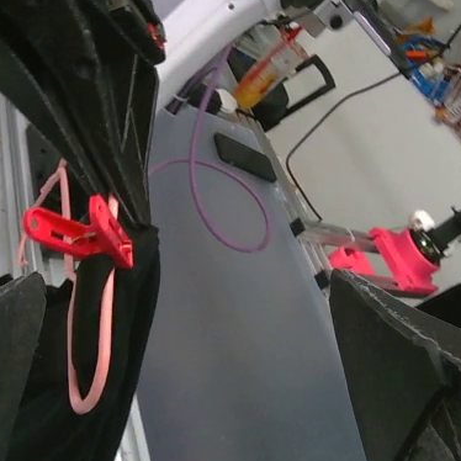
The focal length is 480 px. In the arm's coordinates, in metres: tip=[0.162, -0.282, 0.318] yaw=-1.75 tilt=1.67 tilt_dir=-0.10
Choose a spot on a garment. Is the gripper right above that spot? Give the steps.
Garment: at (61, 448)
Where the gripper would land: (93, 361)
Gap right in the image ~ 0.010 m, after correcting for the viewing angle (in raw pixels, the point is left of the landing spot)
Gap up in the image ~ -0.016 m
Image right, in the arm's axes = (cos(yaw), sin(yaw)) = (cos(-1.75), sin(-1.75)) = (-0.178, -0.984)
Image up, in the arm's axes = (-sin(yaw), cos(yaw)) = (0.984, -0.178)
Move = gap right * image right + gap up * image up = 0.010 * (-0.178, -0.984) + (-0.016) * (0.984, -0.178) = (-0.018, -0.007) m
New position = tip + move = (0.162, -0.282) + (-0.018, -0.007) = (0.144, -0.289) m
Distance to move = sqrt((-0.018)**2 + (-0.007)**2) = 0.019 m
Lined up (within 0.02 m)? 0.019 < 0.02, so yes
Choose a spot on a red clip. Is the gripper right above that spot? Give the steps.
Red clip: at (104, 236)
Where the gripper would land: (93, 361)
Gap right in the image ~ -0.018 m, after correcting for the viewing angle (in raw pixels, the point is right of the landing spot)
Gap up in the image ~ 0.030 m
Image right, in the arm's axes = (cos(yaw), sin(yaw)) = (cos(-1.75), sin(-1.75)) = (-0.178, -0.984)
Image up, in the arm's axes = (-sin(yaw), cos(yaw)) = (0.984, -0.178)
Move = gap right * image right + gap up * image up = -0.018 * (-0.178, -0.984) + 0.030 * (0.984, -0.178) = (0.033, 0.012) m
New position = tip + move = (0.162, -0.282) + (0.033, 0.012) = (0.195, -0.270) m
Distance to move = sqrt(0.033**2 + 0.012**2) = 0.035 m
Lined up (within 0.02 m)? 0.035 >= 0.02, so no
